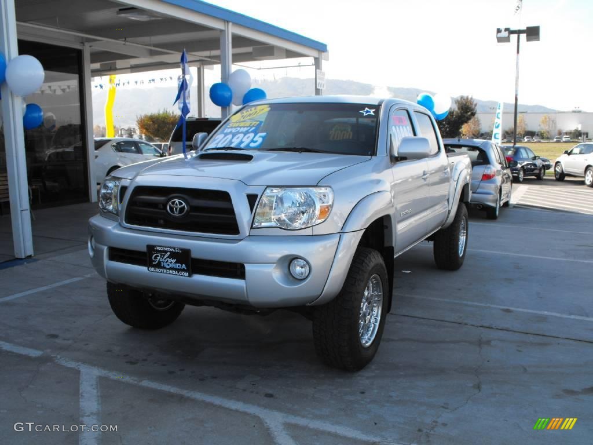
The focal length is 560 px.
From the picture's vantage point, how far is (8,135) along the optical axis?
22.9ft

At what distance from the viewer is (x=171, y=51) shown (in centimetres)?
1485

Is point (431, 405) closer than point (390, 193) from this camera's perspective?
Yes

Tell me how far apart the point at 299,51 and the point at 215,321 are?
979 centimetres

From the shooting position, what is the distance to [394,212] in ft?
14.4

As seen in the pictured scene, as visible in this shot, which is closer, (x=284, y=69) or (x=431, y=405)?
(x=431, y=405)

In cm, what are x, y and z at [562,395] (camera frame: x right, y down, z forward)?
(174, 113, 368)

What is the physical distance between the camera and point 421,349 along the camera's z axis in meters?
4.47

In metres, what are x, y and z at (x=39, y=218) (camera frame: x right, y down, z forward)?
(-4.96, -0.08, 10.87)

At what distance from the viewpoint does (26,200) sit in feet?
23.7

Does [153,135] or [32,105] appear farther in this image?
[153,135]

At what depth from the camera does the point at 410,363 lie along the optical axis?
4.19 metres

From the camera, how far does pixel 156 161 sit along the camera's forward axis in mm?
4422

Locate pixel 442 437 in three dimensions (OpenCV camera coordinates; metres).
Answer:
(0.81, 1.19, 3.13)

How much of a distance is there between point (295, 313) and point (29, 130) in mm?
9023

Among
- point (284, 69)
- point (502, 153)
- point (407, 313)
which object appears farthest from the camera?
point (284, 69)

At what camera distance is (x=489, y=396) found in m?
3.65

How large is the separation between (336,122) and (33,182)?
31.4 ft

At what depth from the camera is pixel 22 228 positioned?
7.21 m

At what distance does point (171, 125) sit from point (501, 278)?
58981 mm

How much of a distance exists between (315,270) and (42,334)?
8.70ft

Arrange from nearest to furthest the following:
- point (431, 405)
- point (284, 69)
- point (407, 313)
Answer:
point (431, 405) → point (407, 313) → point (284, 69)

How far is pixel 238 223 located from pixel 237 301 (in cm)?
47
